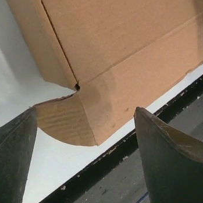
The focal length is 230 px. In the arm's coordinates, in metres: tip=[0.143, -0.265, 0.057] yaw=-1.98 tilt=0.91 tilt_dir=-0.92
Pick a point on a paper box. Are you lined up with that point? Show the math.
Paper box: pixel (120, 14)
Where the gripper would land, going straight down: (83, 109)
Error right in the image ≈ 0.029 m
Error up in the image ≈ 0.063 m
Image right, in the arm's axes = (cos(yaw), sin(yaw)) = (cos(-1.98), sin(-1.98)) = (-0.398, -0.917)
Image up, in the arm's axes = (-sin(yaw), cos(yaw)) = (0.917, -0.398)
Move = error right × image right + error up × image up = 0.029 × (-0.398, -0.917) + 0.063 × (0.917, -0.398) = (0.046, -0.052) m
New position = tip + move = (0.143, -0.265) + (0.046, -0.052) = (0.189, -0.317) m
Length of the move = √(0.046² + (-0.052)²) = 0.069 m
Lined up (within 0.02 m)? 0.069 ≥ 0.02, so no
